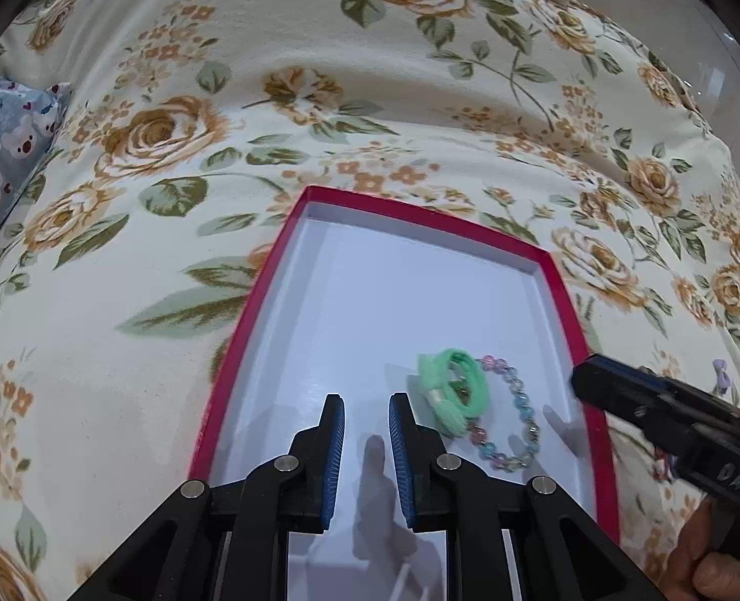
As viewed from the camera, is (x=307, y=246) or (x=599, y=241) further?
(x=599, y=241)

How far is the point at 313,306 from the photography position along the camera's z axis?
185 mm

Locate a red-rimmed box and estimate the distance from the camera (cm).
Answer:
(238, 362), 13.5 cm

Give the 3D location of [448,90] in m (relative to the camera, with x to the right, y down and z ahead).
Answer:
(0.107, -0.289, 0.348)

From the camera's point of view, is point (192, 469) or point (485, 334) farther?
point (485, 334)

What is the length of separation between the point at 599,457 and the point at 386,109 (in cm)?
43.5

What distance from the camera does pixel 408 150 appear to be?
334mm

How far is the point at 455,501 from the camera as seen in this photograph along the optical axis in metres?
0.061

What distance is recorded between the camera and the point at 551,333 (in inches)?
8.34

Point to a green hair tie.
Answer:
[453, 390]

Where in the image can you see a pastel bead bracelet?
[523,418]

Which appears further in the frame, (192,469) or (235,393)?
(235,393)

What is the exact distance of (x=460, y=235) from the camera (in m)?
0.240

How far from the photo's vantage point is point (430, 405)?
15.6 cm

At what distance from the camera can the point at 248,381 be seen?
145 millimetres

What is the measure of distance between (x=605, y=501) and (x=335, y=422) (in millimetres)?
168

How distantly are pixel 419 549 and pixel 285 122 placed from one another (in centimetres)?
41.5

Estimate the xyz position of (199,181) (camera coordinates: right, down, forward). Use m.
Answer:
(-0.171, -0.124, 0.267)

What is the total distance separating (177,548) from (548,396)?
0.211 metres

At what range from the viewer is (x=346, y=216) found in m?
0.236
